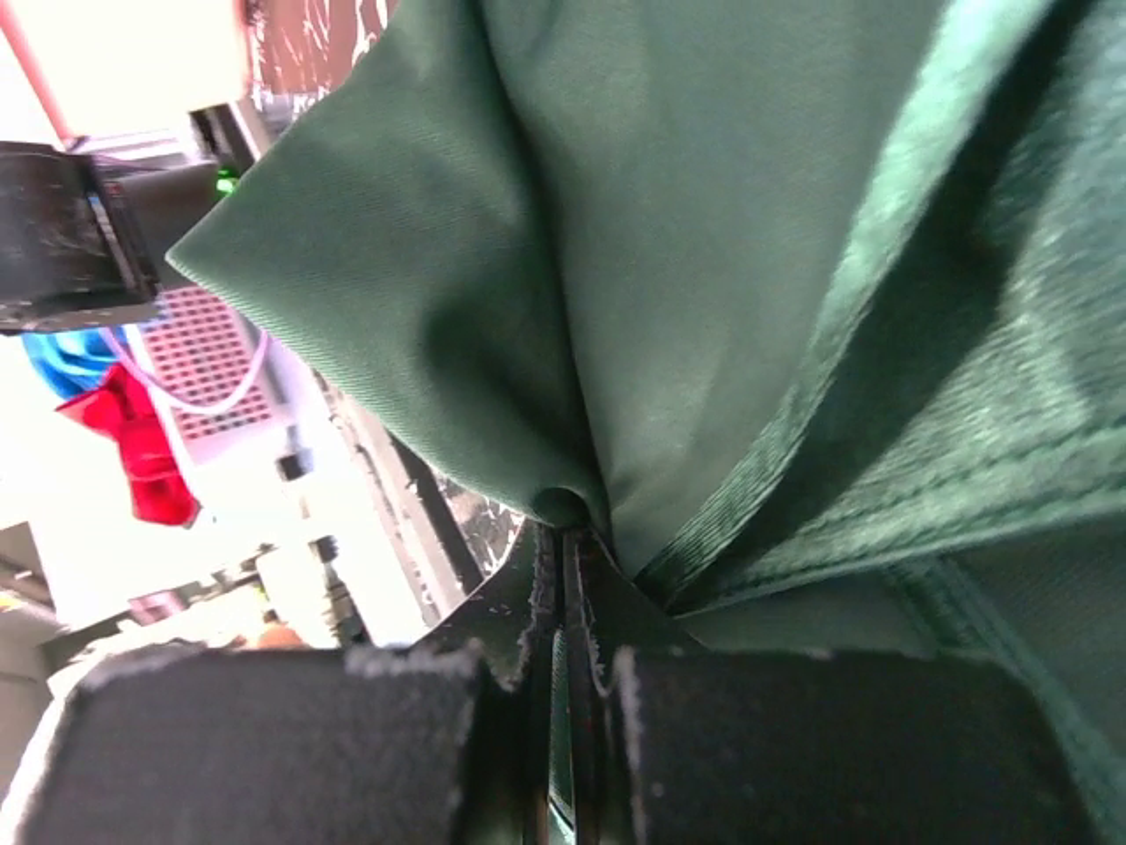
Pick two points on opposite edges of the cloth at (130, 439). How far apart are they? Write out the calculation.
Real size ≈ 16.2 cm
Endpoints: (94, 390), (191, 522)
Size in the image = sqrt((191 - 94)^2 + (522 - 390)^2) = 164 px
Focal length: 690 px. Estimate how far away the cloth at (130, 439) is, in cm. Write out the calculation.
Distance = focal length * real size / size in the image = 690 * 16.2 / 164 = 68.2 cm
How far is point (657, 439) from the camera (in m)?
0.119
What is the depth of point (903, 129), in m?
0.067
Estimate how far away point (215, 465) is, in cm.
68.9
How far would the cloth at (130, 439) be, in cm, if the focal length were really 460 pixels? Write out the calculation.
Distance = focal length * real size / size in the image = 460 * 16.2 / 164 = 45.4 cm
